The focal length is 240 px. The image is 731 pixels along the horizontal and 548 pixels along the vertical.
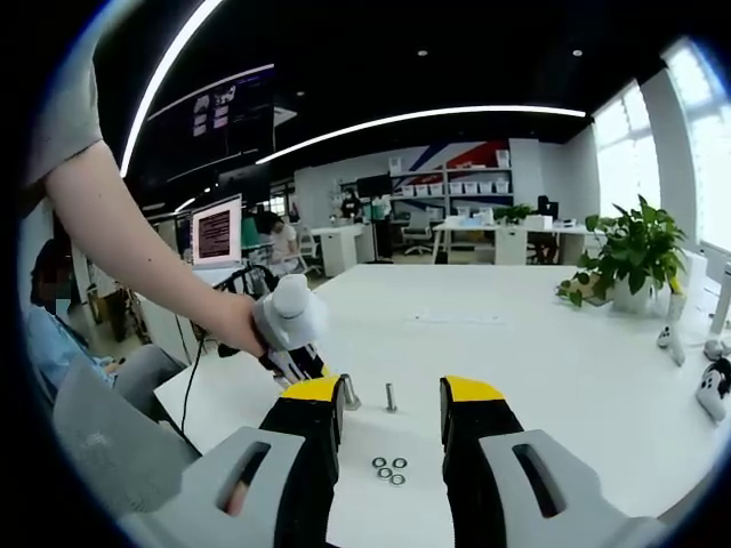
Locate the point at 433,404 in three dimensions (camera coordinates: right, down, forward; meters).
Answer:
(0.079, 0.221, 0.353)

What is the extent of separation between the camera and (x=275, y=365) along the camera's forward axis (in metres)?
0.250

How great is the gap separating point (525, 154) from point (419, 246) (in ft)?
11.502

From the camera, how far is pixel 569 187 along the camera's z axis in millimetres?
4204

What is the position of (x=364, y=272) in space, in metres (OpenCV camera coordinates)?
(-0.108, 0.001, 1.228)

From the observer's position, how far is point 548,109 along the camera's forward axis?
2.606m

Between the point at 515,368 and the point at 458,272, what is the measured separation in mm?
711

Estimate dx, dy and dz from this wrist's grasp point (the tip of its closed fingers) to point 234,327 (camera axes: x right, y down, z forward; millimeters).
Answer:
(-180, 6, 97)

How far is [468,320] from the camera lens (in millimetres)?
630

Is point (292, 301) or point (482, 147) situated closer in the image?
point (292, 301)

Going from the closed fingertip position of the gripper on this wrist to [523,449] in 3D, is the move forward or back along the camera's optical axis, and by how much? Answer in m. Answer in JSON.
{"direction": "back", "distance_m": 0.077}

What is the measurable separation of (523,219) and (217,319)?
3629 mm

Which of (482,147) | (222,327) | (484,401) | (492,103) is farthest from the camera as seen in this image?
(482,147)

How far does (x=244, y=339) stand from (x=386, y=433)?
0.240 meters

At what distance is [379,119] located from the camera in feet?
11.806

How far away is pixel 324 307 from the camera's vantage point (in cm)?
26.9

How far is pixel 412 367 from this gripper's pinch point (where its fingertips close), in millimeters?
364

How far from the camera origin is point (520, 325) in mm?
553

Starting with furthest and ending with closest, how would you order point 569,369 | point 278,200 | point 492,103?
1. point 278,200
2. point 492,103
3. point 569,369

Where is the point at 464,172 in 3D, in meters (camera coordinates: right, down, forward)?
(1.873, -2.382, 5.246)

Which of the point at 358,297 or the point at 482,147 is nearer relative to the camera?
the point at 358,297

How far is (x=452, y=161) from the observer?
5355 mm

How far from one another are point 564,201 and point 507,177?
1.538m

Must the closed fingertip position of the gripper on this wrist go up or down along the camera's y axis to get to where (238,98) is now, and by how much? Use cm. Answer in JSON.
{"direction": "up", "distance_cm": 65.0}

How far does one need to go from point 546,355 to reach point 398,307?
0.474m

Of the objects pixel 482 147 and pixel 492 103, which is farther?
pixel 482 147

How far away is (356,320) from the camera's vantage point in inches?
27.65
